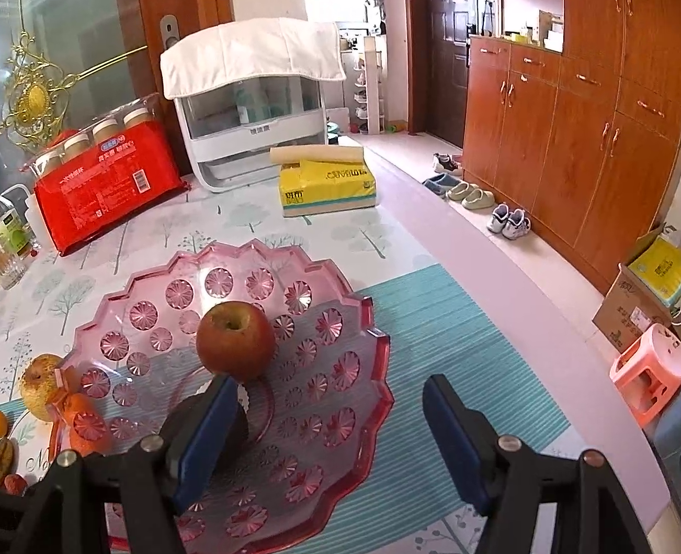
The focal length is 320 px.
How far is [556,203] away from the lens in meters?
1.430

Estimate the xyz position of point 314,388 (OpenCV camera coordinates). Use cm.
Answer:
(-2.0, 8.4, 23.1)

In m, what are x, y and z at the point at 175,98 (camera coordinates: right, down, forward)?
(-0.241, -0.270, 0.375)

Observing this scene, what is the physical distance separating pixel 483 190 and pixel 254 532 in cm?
217.1

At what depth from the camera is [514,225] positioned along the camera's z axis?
1.588 metres

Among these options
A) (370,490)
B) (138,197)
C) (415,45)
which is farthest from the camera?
(415,45)

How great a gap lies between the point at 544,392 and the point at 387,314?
0.172 m

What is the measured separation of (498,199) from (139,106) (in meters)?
2.002

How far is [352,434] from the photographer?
0.171m

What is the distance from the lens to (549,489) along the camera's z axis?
0.187 feet

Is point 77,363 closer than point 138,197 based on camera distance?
Yes

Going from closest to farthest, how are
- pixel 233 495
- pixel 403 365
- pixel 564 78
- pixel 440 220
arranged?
pixel 233 495 < pixel 403 365 < pixel 440 220 < pixel 564 78

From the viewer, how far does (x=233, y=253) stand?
0.295 metres

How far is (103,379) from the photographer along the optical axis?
0.217 m

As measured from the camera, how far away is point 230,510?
0.153m

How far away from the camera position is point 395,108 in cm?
303.0

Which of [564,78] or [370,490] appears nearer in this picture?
[370,490]

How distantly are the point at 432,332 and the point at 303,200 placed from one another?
25.8 cm

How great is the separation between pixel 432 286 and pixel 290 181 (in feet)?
0.799

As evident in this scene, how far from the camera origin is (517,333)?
28.2 centimetres

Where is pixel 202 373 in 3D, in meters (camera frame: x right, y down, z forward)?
(-0.127, 0.088, 0.266)

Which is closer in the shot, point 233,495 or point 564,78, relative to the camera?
point 233,495

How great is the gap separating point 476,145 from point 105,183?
2.088 meters
